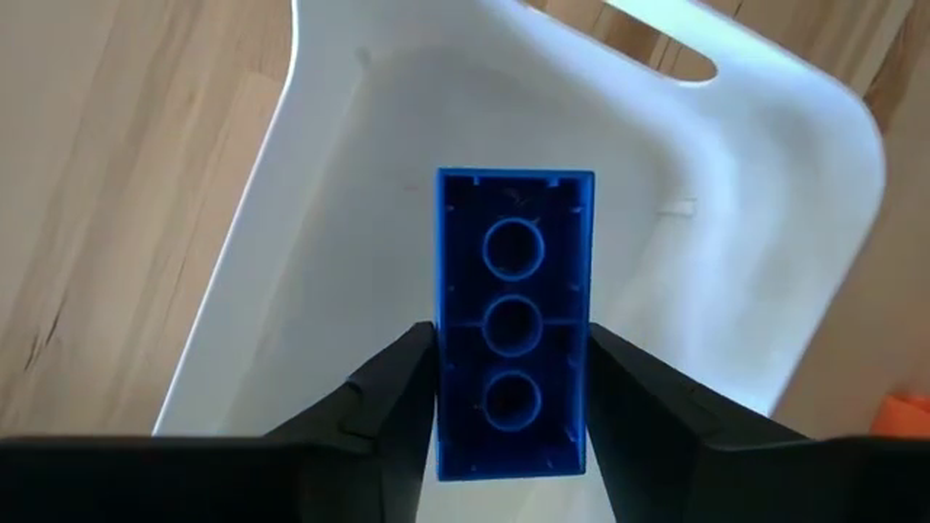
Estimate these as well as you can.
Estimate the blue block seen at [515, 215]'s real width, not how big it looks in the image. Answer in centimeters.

3.1 cm

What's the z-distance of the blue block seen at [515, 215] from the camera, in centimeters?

9.7 cm

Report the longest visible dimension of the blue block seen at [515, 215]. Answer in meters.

0.063 m

